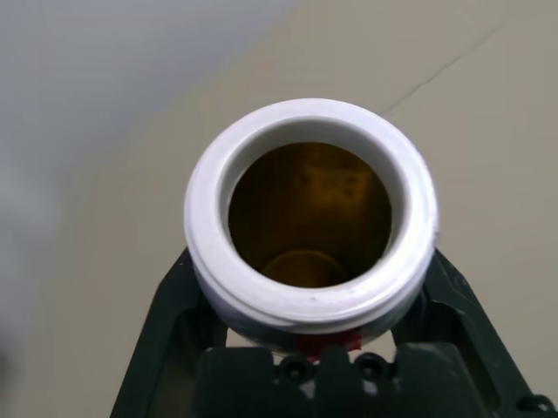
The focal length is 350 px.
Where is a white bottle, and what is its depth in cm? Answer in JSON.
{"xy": [340, 230], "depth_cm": 11.3}
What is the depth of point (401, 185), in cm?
7.8
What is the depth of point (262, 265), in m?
0.125
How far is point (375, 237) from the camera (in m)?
0.098
